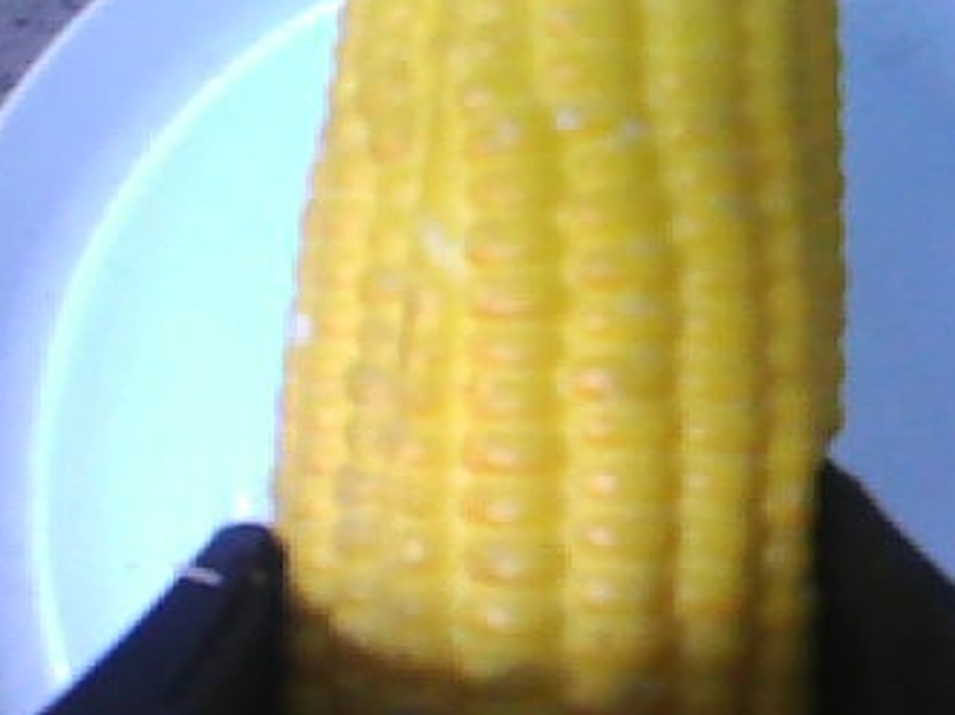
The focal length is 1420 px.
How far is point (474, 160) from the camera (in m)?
0.097
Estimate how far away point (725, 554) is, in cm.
9.2
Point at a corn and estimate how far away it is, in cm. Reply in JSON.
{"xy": [564, 376], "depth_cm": 9.2}
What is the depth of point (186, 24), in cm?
21.1
